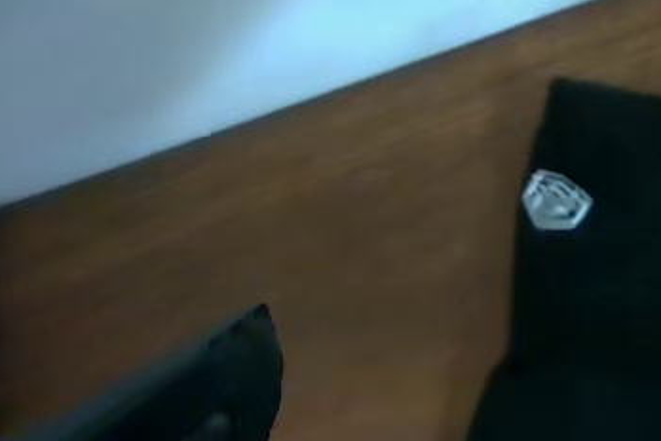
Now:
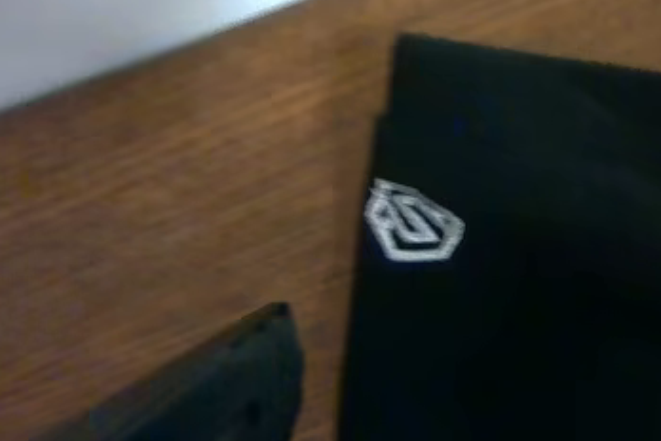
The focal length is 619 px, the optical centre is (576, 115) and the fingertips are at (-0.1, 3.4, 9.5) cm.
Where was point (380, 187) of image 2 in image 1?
[538, 173]
